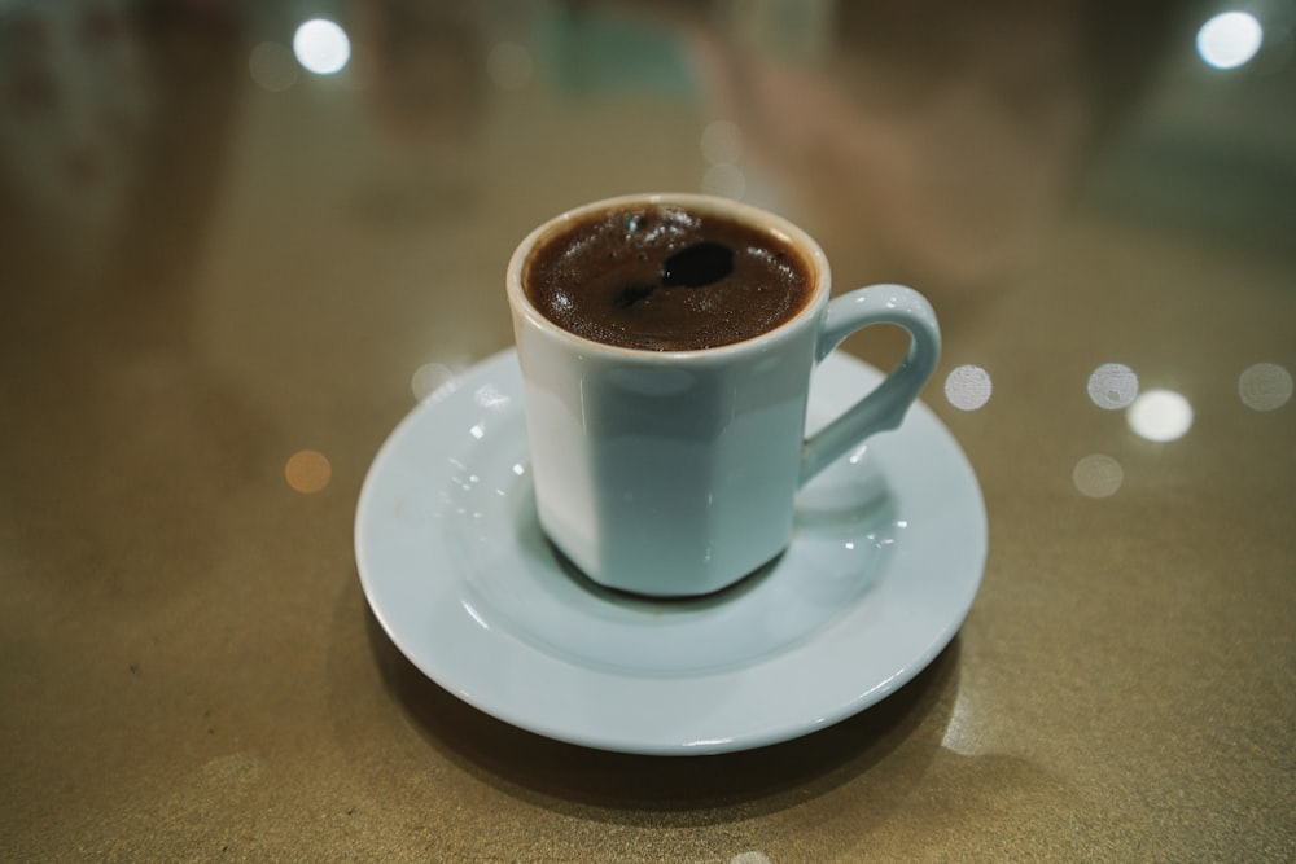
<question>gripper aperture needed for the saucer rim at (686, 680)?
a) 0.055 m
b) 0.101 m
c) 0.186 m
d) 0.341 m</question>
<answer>b) 0.101 m</answer>
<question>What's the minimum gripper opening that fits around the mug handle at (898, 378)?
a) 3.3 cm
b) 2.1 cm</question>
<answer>b) 2.1 cm</answer>
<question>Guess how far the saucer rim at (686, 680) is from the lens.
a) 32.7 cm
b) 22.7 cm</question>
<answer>b) 22.7 cm</answer>
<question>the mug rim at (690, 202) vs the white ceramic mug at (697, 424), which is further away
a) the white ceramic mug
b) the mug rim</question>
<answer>b) the mug rim</answer>
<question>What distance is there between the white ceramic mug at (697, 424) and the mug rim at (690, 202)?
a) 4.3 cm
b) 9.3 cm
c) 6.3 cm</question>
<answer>c) 6.3 cm</answer>
